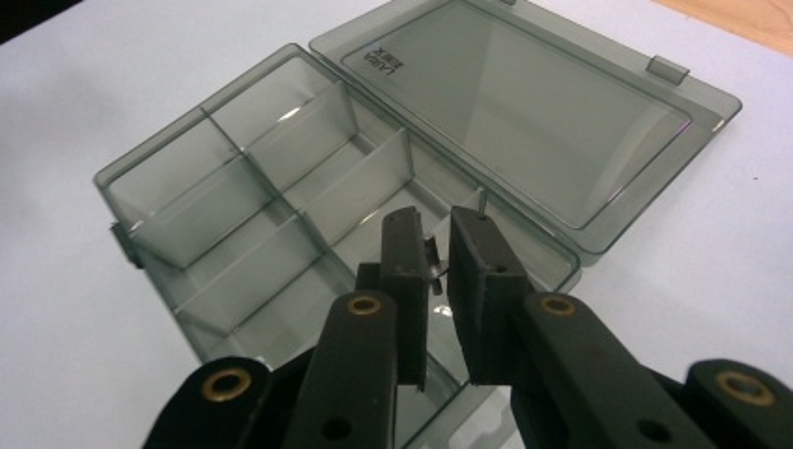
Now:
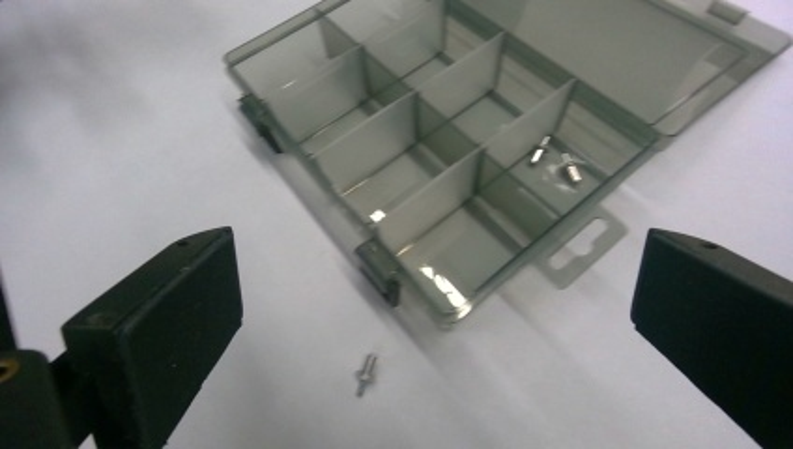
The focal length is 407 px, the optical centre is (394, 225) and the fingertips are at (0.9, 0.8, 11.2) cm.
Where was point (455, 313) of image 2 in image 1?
out of view
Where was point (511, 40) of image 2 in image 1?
[414, 135]
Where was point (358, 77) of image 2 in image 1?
[253, 182]
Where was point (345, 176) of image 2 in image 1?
[240, 306]
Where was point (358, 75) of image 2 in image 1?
[252, 181]
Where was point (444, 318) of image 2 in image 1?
out of view
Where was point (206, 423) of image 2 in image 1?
out of view
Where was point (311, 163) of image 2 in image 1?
[177, 317]
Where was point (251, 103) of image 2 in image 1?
[120, 235]
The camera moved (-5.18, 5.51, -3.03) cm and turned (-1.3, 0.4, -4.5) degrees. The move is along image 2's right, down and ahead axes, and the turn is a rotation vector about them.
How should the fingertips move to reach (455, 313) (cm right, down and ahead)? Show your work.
Match in image 1: out of view, so can't triangulate
Depth by eye ~ 15.2 cm
Right of the camera = (x - centre x) * depth / focal length = (455 - 394) * 15.2 / 407 = 2.3 cm
Down from the camera = (y - centre y) * depth / focal length = (313 - 225) * 15.2 / 407 = 3.3 cm
Offset = (right, down, depth) - fingertips = (2.3, 3.3, 15.2) - (0.9, 0.8, 11.2) = (1.4, 2.5, 4.0) cm
If I closed now, would that point be between the fingertips? no
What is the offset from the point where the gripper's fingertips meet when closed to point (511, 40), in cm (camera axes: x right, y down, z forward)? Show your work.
Match in image 1: (414, 135)
Lens distortion: small
With the camera's turn undone = (414, 135) rotated by (1.3, -0.4, 4.5) degrees = (419, 127)
Shift in x = 419 - 511 = -92 px
Pixels from centre = 419 - 394 = 25 px
Depth = (focal length * move right - pixels from centre * move ahead) / shift = (407 * (-5.18) - 25 * (-3.03)) / (-92) = (-2108.26 - (-75.75)) / (-92) = -2032.51 / (-92) = 22.1 cm
Right of the camera = (x - centre x) * depth / focal length = (511 - 394) * 22.1 / 407 = 6.4 cm
Down from the camera = (y - centre y) * depth / focal length = (40 - 225) * 22.1 / 407 = -10.0 cm
Offset = (right, down, depth) - fingertips = (6.4, -10.0, 22.1) - (0.9, 0.8, 11.2) = (5.5, -10.8, 10.9) cm
If I closed now, would that point be between the fingertips? no
